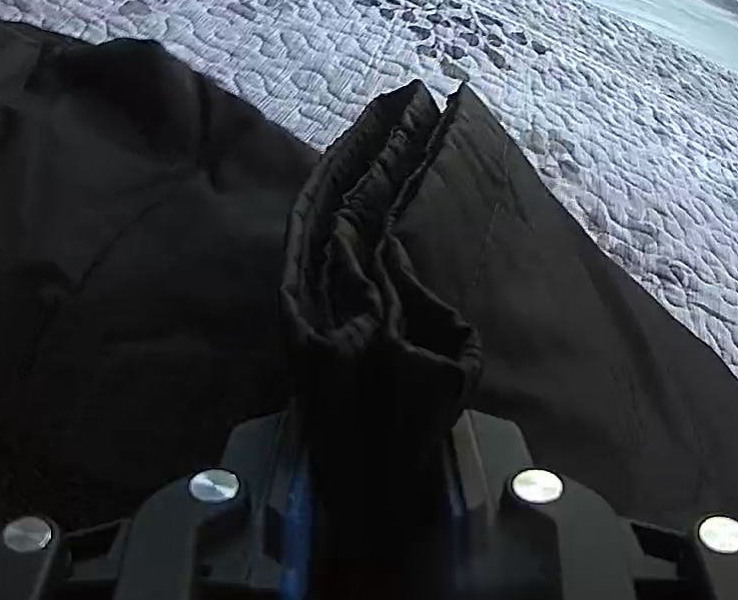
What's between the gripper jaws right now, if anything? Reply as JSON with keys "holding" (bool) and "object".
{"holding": true, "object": "black fabric"}

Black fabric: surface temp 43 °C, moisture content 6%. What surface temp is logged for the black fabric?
The black fabric's surface temp is logged as 43 °C.

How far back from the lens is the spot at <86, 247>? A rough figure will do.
roughly 23 cm

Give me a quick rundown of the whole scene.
A gripper at the bottom of the frame has a bunched fold of black fabric between its jaws. The rest of the fabric spreads out to both sides. Behind it is a pale grey quilted surface with a wavy stitch pattern and some darker leaf-like marks near the top.

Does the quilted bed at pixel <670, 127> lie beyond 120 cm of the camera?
nope

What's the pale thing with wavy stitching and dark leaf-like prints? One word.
Quilt

